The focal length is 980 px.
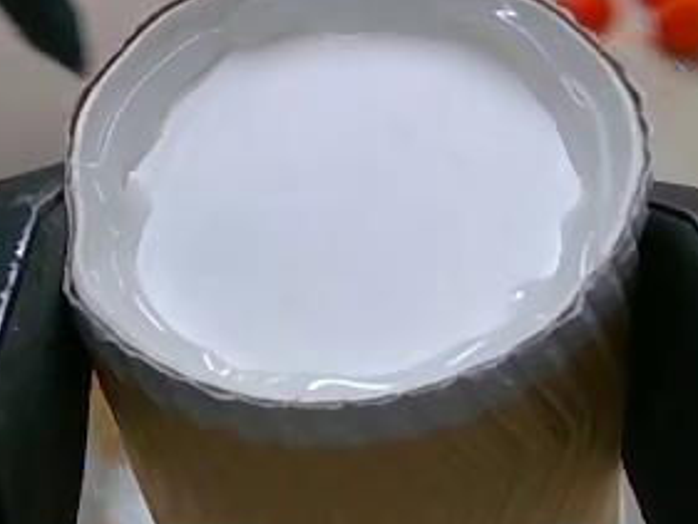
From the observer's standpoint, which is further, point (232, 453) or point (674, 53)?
point (674, 53)

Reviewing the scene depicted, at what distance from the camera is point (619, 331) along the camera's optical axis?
83mm

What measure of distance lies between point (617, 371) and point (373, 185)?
26 mm

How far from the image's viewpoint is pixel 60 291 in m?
0.08

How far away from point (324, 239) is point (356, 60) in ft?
0.07

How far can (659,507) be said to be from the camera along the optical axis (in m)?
0.09

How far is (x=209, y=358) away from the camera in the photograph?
77mm

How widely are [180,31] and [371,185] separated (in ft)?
0.09

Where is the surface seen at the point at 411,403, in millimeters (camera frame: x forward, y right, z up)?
(74, 4, -10)

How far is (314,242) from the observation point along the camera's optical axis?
0.286 feet

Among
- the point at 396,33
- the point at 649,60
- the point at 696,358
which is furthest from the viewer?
the point at 649,60

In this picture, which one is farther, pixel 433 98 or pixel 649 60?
pixel 649 60

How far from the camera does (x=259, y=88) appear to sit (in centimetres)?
9.9

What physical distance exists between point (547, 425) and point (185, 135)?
0.140ft

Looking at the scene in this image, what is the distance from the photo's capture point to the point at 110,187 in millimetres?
89

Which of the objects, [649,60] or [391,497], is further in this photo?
[649,60]

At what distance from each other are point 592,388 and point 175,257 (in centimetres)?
3.6

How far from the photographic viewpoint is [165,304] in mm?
82

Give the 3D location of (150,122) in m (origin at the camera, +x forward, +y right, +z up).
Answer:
(0.095, -0.020, 0.014)

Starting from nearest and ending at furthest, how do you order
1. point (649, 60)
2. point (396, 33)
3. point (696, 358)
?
point (696, 358), point (396, 33), point (649, 60)

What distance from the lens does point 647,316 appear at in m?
0.09

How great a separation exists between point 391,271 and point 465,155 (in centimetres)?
1.5

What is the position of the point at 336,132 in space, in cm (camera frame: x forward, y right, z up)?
(9.4, -0.1, 1.3)
